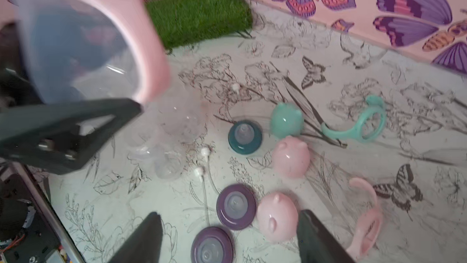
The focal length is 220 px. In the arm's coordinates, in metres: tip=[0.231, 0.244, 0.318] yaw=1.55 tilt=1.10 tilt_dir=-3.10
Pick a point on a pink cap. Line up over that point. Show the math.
Pink cap: at (277, 213)
Spot straight below the gripper: (255, 258)
Error right in the picture ≈ 0.040 m
Error up in the picture ≈ 0.052 m
Picture right, in the arm's axes = (cos(yaw), sin(yaw)) = (cos(1.55), sin(1.55)) = (0.021, 1.000)
Picture up, in the arm's axes = (-sin(yaw), cos(yaw)) = (-1.000, 0.021)
Move = error right × picture right + error up × picture up = 0.040 × (0.021, 1.000) + 0.052 × (-1.000, 0.021) = (-0.051, 0.041) m
New position = tip + move = (0.231, 0.244) + (-0.051, 0.041) = (0.180, 0.285) m
Length of the move = √((-0.051)² + 0.041²) = 0.065 m
Already lined up (within 0.02 m)? 0.065 ≥ 0.02, so no
